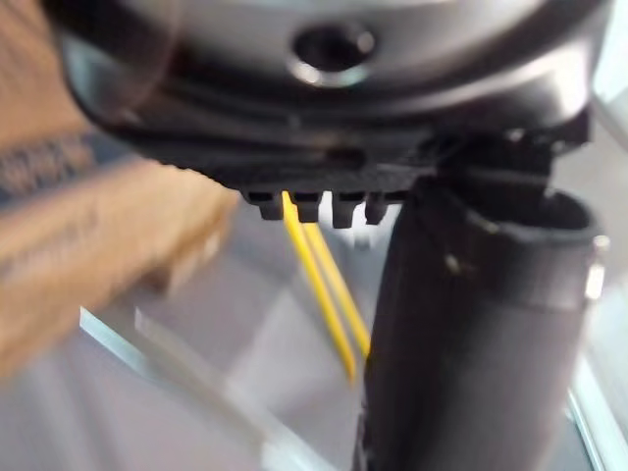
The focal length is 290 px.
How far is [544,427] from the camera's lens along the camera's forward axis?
0.175 feet

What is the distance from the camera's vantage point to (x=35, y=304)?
1.295 ft

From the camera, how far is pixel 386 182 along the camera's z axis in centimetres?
7.0

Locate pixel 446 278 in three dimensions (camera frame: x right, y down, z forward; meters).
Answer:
(0.021, 0.004, 0.051)

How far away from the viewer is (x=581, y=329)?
0.155 feet

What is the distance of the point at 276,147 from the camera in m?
0.06

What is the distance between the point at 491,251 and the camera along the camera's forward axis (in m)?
0.04

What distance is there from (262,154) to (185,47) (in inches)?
0.78

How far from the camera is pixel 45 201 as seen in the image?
1.228 feet

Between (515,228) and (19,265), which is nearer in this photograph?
(515,228)

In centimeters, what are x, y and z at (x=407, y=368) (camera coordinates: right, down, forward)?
(1.7, 2.4, 6.1)

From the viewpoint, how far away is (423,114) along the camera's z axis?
1.96 inches

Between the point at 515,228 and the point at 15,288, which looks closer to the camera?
the point at 515,228

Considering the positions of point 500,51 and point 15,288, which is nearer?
point 500,51

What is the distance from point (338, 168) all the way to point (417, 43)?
1.01 inches

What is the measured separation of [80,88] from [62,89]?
686mm

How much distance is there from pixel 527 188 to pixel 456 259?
1.7 cm

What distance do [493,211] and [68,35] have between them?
0.226ft

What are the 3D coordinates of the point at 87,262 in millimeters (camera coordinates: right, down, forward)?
(-365, 16, 453)

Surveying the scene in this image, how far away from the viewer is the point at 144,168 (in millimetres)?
515

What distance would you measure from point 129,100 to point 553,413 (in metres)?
0.09
